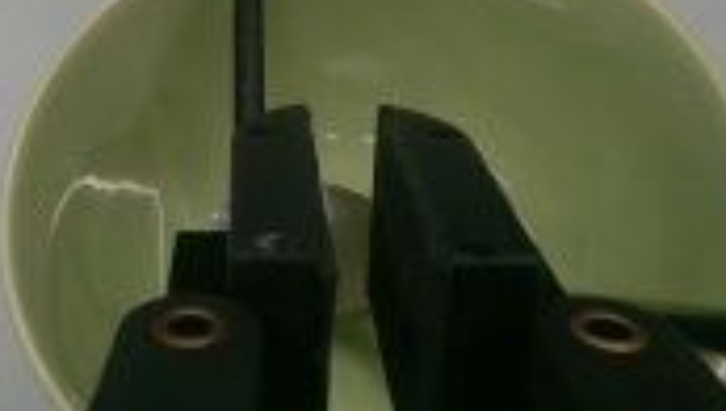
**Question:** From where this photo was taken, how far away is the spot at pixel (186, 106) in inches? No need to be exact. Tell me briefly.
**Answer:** It's 8 in away.

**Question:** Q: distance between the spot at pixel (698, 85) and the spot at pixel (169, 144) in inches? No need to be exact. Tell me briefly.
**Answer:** Around 4 in.

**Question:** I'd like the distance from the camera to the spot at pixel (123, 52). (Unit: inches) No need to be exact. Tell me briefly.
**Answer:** Depth: 7 in.

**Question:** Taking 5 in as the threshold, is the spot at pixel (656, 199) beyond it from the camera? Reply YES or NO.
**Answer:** YES

